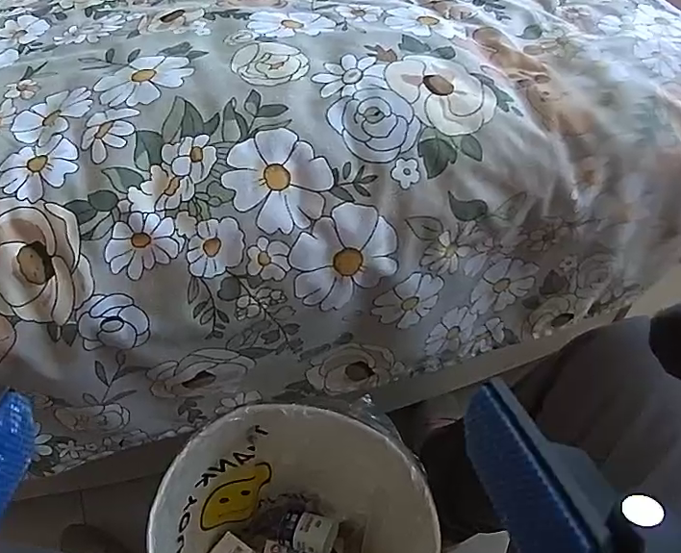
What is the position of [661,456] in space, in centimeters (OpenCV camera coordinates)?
(21.7, 12.1, 33.9)

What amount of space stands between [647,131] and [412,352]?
300 millimetres

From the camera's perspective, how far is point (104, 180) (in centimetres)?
37.8

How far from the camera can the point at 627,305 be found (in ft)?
2.163

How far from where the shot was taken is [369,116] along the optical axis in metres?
0.427

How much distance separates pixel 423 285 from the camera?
0.468 m

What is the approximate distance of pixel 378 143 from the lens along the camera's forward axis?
418 millimetres

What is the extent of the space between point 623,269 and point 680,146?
0.141m

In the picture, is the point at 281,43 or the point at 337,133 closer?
the point at 337,133

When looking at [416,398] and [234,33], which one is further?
[416,398]

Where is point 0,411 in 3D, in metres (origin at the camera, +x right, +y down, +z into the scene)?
(-0.064, 0.027, 0.097)

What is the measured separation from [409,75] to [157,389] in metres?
0.327

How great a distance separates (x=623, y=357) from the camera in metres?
0.422

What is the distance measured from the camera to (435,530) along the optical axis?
1.545ft

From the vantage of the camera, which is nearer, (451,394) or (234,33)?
(234,33)

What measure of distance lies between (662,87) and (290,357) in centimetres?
44.6

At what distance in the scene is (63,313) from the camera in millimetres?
367

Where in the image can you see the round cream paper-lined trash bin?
(416, 518)
